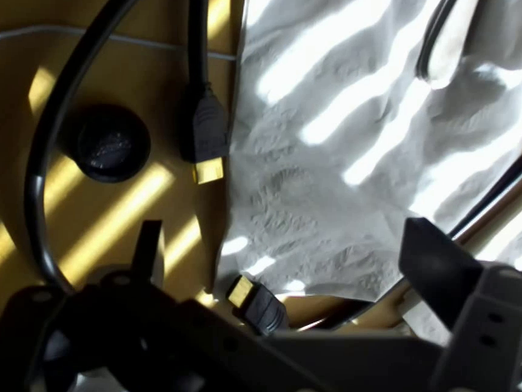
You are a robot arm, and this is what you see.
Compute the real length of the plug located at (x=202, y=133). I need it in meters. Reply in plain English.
The longest measurement of the plug located at (x=202, y=133) is around 0.040 meters.
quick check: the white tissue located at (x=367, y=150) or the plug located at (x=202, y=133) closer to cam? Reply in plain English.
Between the white tissue located at (x=367, y=150) and the plug located at (x=202, y=133), the lens is nearest to the plug.
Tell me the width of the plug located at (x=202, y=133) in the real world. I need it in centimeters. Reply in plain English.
The true width of the plug located at (x=202, y=133) is 2.0 centimeters.
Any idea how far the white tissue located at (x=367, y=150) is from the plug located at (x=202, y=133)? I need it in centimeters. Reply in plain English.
A straight line from the white tissue located at (x=367, y=150) to the plug located at (x=202, y=133) would be 8.6 centimeters long.
